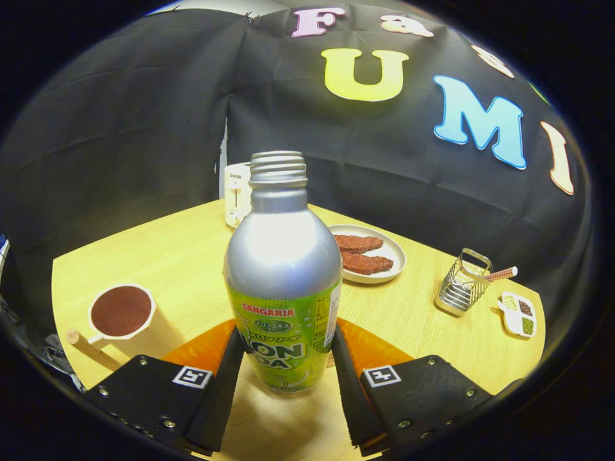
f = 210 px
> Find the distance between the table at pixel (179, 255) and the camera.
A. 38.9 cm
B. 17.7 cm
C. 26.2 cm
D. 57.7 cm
A
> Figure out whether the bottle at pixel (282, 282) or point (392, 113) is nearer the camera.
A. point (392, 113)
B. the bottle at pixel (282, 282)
B
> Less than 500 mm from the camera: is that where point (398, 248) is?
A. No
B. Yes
B
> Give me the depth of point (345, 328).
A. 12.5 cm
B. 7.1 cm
A
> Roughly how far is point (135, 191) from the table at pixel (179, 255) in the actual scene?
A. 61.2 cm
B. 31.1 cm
A
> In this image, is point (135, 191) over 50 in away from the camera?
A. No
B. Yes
A
